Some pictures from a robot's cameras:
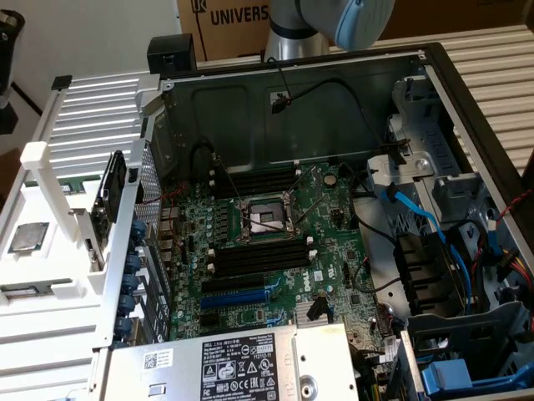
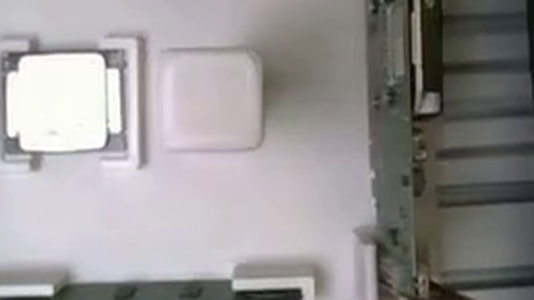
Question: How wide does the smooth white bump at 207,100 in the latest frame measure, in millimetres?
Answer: The smooth white bump at 207,100 in the latest frame: about 29 mm.

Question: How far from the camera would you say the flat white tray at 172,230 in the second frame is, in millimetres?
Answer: Its depth is about 366 mm.

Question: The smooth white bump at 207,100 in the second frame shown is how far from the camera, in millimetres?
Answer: Depth: 227 mm.

